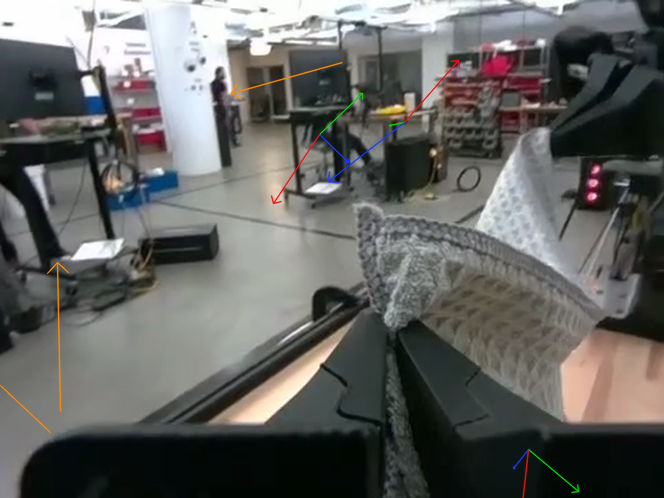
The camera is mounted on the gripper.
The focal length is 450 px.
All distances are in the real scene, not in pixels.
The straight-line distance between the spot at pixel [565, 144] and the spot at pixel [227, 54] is 6.56 m.
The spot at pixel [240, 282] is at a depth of 2.93 m.
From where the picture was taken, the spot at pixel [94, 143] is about 2.93 m away.
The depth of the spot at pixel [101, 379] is 2.03 m.
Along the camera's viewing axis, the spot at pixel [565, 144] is 0.29 m out.
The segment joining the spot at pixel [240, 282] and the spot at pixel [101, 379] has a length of 1.07 m.
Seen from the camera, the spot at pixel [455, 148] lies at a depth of 5.76 m.
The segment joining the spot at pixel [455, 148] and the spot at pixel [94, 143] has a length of 4.27 m.
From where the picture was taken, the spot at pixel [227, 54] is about 6.13 m away.
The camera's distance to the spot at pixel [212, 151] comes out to 5.87 m.
